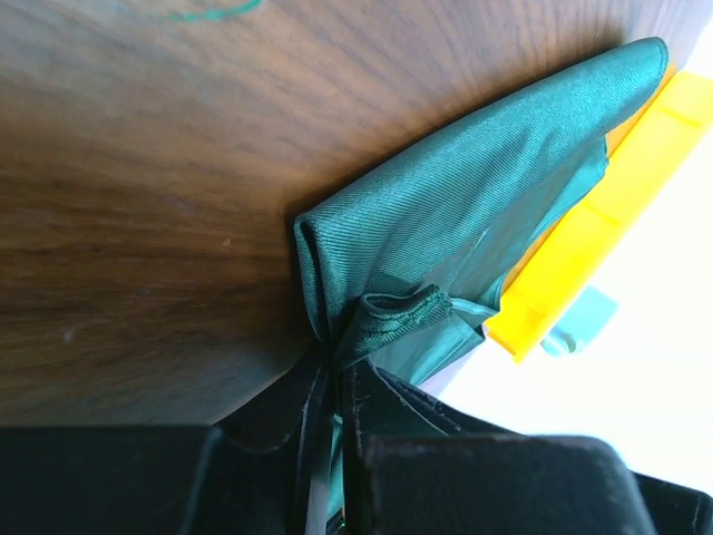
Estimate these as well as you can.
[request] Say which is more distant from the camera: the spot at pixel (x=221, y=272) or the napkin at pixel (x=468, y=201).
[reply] The napkin at pixel (x=468, y=201)
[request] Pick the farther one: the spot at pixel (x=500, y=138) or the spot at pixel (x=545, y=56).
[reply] The spot at pixel (x=545, y=56)
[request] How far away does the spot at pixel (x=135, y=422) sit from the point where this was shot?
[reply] 9.4 centimetres
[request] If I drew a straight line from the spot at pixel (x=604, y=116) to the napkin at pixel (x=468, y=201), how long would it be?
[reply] 7.9 centimetres
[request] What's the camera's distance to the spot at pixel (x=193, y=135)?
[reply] 6.1 centimetres
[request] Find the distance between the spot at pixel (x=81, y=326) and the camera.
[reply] 6.7 centimetres
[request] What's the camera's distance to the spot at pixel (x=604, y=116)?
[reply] 16.4 centimetres
